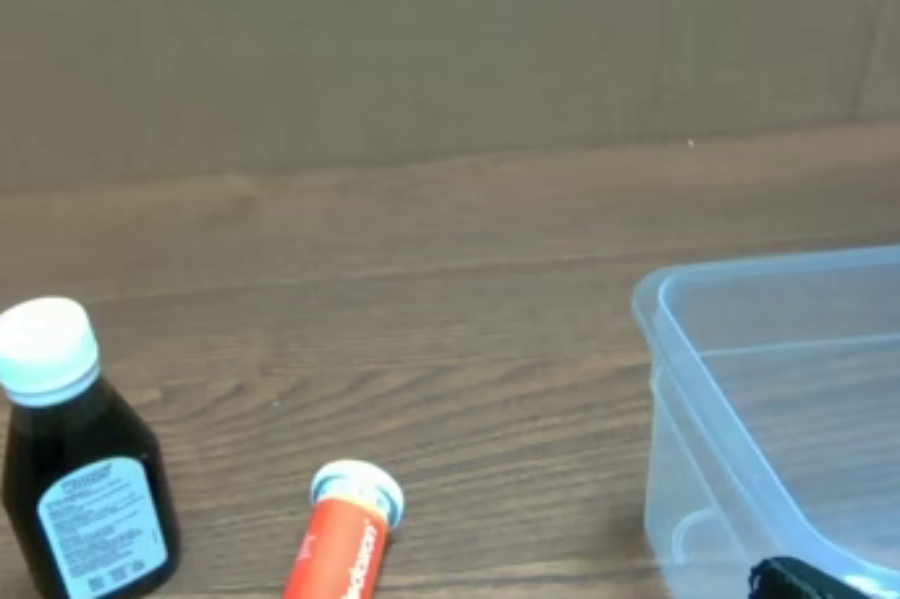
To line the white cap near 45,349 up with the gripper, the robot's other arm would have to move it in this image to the right.
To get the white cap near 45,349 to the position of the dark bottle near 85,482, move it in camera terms 0.7 cm right, 4.3 cm down and 1.5 cm forward.
